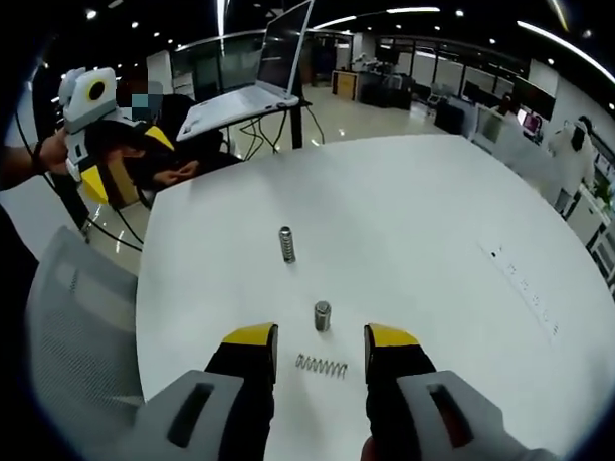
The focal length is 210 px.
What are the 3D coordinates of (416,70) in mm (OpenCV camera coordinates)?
(2579, -3917, 3564)

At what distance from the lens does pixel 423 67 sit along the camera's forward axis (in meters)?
3.427

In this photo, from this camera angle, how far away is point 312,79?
4.632m

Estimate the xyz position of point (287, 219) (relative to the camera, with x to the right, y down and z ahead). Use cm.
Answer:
(-3.2, -1.8, 34.6)

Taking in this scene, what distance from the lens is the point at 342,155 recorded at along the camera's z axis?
0.510 m

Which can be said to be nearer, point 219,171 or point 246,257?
point 246,257

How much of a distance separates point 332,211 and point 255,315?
209mm

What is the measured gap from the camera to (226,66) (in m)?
4.015

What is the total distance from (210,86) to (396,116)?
4615 mm

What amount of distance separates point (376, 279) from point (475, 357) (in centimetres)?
17.8

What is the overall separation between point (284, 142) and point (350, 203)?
2.331 m

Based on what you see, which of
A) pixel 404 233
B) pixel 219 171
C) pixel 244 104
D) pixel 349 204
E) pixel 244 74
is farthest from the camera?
pixel 244 74

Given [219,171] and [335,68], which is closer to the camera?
[219,171]

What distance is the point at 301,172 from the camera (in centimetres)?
45.3

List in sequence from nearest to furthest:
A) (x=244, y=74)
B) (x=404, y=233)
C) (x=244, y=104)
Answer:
1. (x=404, y=233)
2. (x=244, y=104)
3. (x=244, y=74)

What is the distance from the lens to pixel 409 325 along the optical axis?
0.695 feet

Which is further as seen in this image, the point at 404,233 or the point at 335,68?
the point at 335,68

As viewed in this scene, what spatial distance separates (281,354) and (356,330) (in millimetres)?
86

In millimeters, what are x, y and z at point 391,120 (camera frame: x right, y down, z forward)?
(1511, -2038, 3305)

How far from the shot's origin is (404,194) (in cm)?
39.0

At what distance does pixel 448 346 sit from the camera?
185 millimetres

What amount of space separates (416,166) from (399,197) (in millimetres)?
174

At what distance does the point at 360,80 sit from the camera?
3.747 metres
